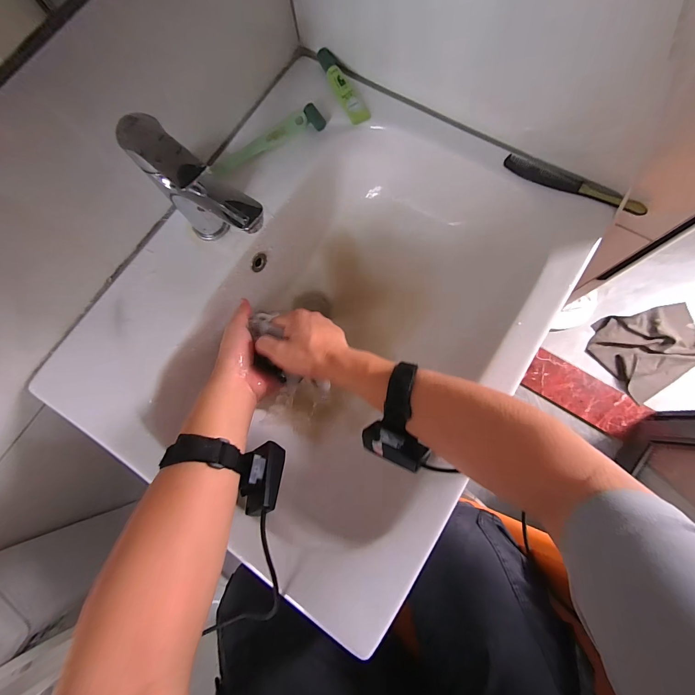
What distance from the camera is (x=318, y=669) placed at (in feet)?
1.21

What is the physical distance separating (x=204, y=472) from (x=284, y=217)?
0.35 metres

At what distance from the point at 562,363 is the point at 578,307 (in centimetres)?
21.0

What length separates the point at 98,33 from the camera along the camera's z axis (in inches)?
14.84

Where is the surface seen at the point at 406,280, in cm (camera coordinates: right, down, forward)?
(9.5, -10.7, 51.3)

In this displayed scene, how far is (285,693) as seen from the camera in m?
0.36

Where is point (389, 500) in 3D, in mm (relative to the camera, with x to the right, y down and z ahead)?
(52, 193, 406)

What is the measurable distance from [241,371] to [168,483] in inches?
5.20

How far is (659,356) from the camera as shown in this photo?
1.09 meters

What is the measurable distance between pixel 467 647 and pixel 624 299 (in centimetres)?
134.6

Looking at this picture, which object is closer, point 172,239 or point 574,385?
point 172,239

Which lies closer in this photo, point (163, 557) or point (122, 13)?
point (163, 557)

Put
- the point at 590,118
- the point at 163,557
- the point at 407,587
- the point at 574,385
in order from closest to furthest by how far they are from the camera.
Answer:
the point at 163,557, the point at 407,587, the point at 590,118, the point at 574,385

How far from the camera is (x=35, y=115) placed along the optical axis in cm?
34.1

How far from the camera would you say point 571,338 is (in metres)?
1.15

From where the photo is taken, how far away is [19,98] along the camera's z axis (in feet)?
1.07

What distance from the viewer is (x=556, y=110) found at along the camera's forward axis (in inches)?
15.26

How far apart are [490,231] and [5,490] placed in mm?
774

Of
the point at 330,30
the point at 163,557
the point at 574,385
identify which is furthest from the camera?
the point at 574,385

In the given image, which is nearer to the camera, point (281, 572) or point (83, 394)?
point (281, 572)

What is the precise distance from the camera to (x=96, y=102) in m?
0.40

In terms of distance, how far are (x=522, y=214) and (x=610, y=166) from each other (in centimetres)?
11.2

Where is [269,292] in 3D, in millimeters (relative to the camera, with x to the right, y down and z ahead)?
(-127, -89, 522)
